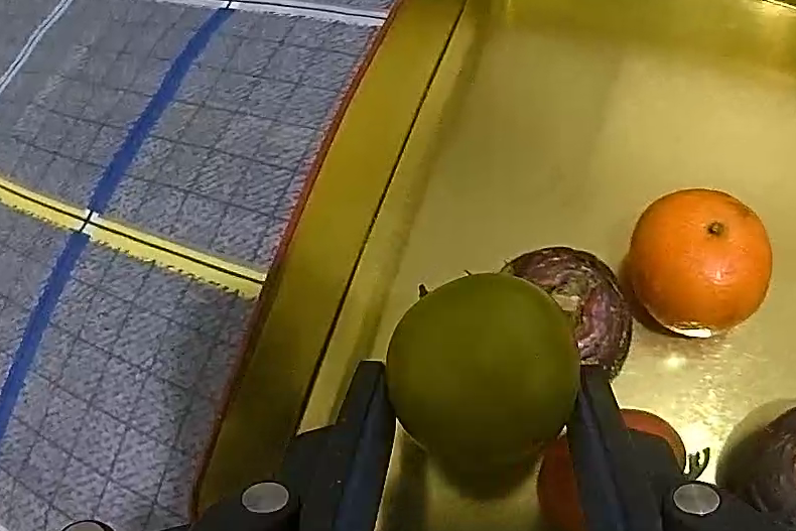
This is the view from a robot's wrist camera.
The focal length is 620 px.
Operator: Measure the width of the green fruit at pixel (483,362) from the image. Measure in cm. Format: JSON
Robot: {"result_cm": 3.4}
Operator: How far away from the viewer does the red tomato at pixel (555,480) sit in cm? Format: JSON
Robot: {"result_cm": 13.0}
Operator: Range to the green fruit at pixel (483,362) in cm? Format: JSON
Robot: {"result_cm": 9.9}
